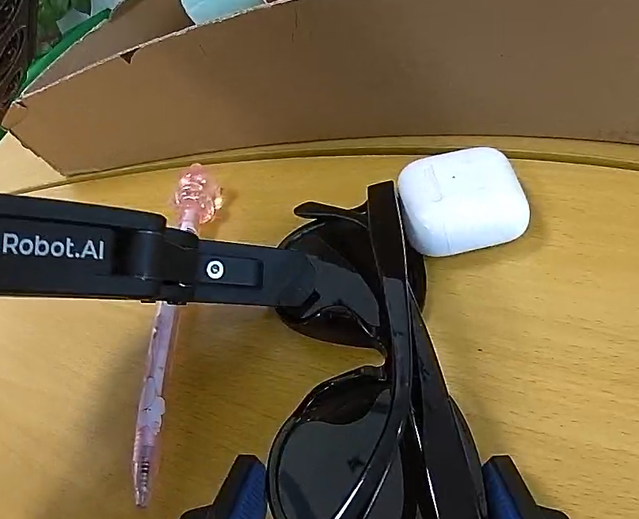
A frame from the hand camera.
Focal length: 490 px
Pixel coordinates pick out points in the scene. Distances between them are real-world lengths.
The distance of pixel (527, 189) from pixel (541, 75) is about 44 mm.
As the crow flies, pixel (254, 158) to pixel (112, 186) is 115 mm.
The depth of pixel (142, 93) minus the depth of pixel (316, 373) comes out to 75 mm.
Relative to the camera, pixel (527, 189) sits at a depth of 169 mm.
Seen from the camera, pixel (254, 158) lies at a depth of 250 mm.
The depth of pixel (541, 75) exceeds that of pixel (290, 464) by 40 mm.
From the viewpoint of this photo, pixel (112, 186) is 302 mm away.
